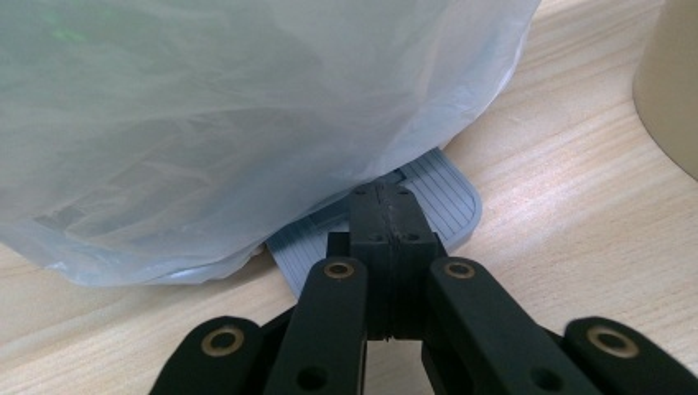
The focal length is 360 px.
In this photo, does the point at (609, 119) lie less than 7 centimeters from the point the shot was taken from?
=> No.
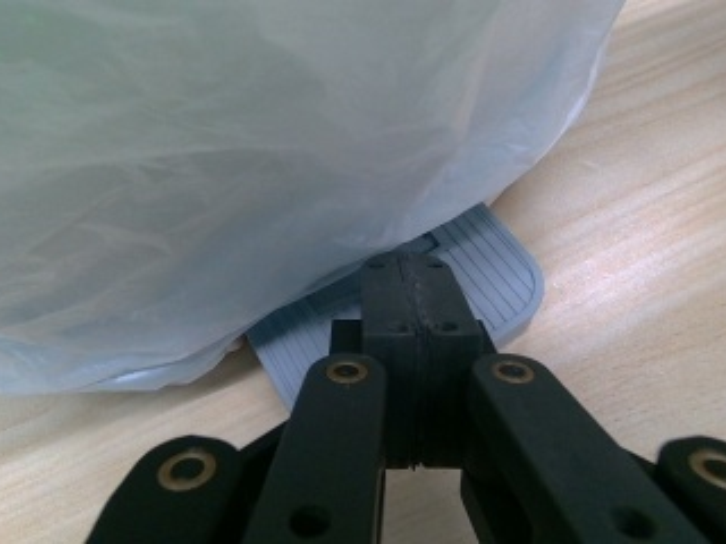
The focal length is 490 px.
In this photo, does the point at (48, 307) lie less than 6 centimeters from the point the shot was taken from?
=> No.
